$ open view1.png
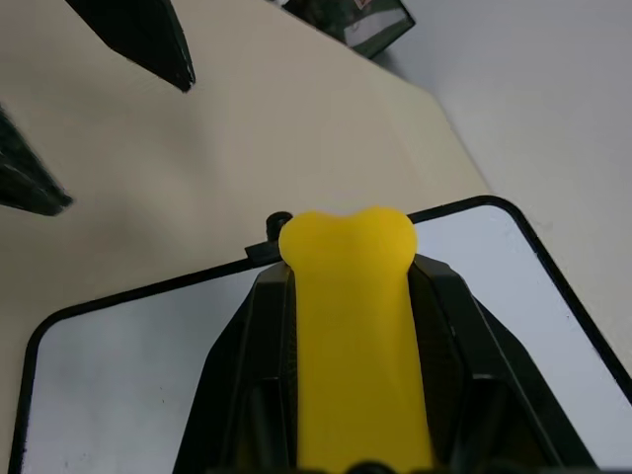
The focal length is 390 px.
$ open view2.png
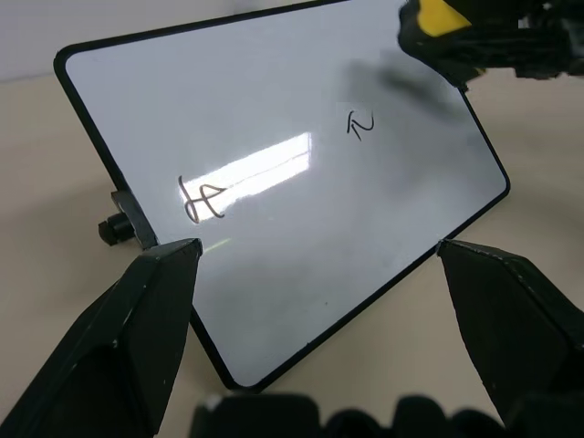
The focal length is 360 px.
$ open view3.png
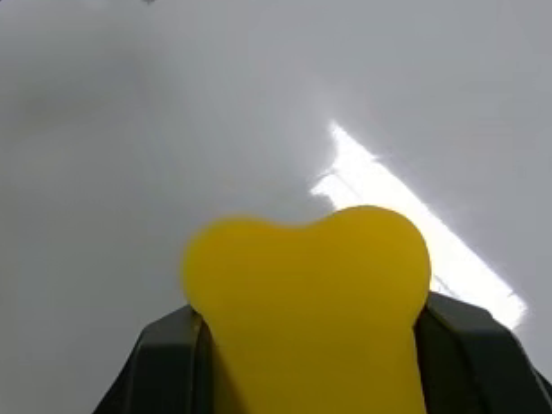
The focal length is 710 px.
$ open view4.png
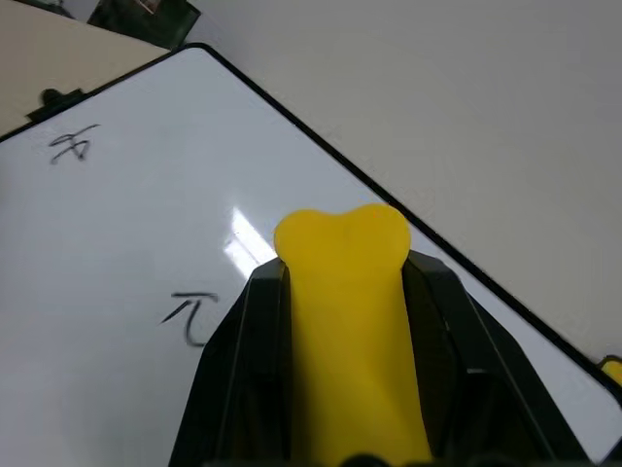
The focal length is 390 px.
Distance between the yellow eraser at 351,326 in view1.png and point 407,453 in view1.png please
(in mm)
26
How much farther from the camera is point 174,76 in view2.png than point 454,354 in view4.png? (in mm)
122
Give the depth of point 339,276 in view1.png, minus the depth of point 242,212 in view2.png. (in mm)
-102
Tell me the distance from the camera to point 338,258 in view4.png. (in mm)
91
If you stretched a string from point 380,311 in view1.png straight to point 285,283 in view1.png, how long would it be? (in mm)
21
